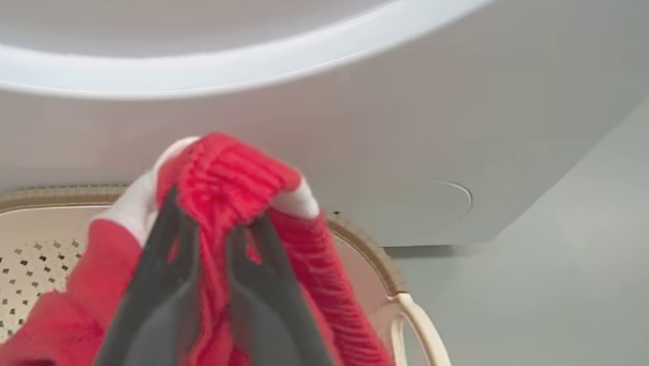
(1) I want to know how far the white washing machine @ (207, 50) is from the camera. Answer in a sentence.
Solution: The range from the camera to the white washing machine @ (207, 50) is 23.6 cm.
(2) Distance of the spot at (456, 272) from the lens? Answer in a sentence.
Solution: In this image, the depth of the spot at (456, 272) is roughly 46.0 cm.
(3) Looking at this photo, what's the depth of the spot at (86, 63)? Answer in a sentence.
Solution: In this image, the depth of the spot at (86, 63) is roughly 22.2 cm.
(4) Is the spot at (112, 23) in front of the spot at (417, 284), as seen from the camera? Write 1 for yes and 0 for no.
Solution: 1
